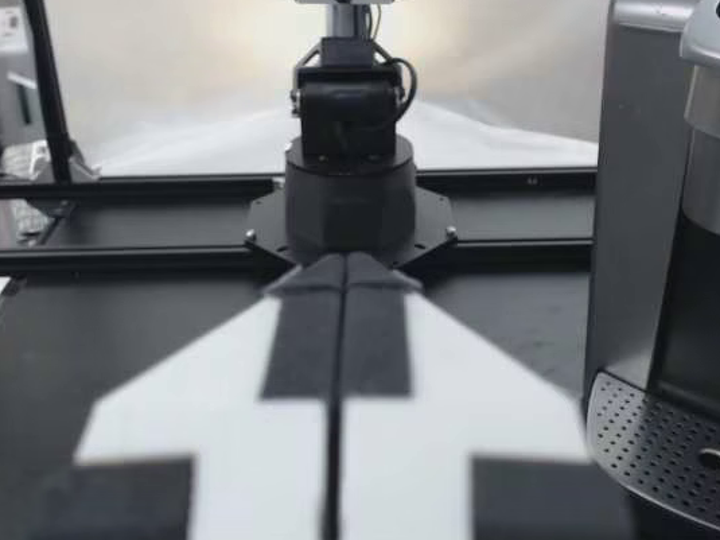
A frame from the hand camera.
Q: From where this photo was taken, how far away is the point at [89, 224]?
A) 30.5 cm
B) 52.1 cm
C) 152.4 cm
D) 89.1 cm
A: D) 89.1 cm
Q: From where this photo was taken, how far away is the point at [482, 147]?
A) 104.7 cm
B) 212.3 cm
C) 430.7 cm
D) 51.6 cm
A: A) 104.7 cm
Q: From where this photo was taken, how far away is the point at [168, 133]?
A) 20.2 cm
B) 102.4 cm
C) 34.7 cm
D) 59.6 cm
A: B) 102.4 cm
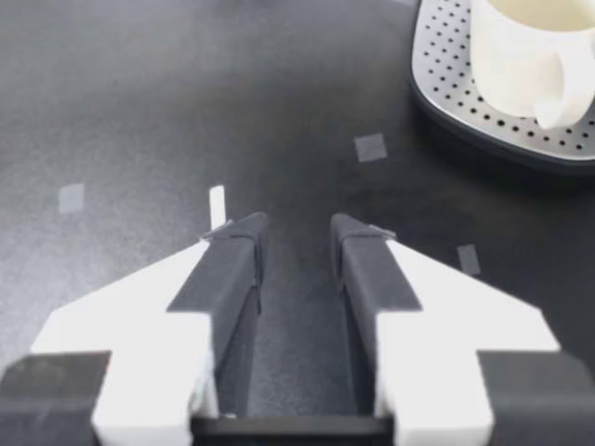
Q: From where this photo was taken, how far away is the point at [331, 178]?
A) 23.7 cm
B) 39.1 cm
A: B) 39.1 cm
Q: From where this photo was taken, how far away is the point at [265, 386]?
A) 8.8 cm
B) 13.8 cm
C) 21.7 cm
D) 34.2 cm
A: D) 34.2 cm
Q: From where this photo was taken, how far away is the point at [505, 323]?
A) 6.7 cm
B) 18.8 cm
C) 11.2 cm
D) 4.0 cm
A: A) 6.7 cm
